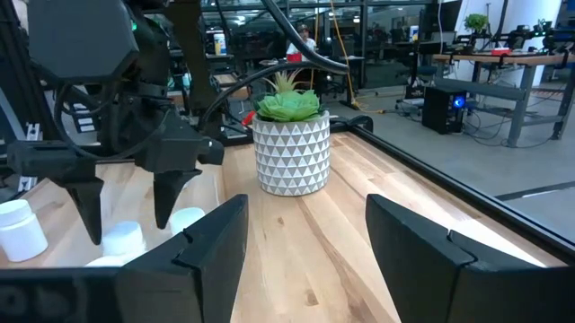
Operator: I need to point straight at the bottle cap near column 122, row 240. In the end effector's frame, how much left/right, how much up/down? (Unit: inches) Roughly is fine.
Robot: Left 6 inches, down 4 inches.
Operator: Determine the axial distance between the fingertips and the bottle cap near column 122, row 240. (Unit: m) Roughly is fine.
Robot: About 0.13 meters.
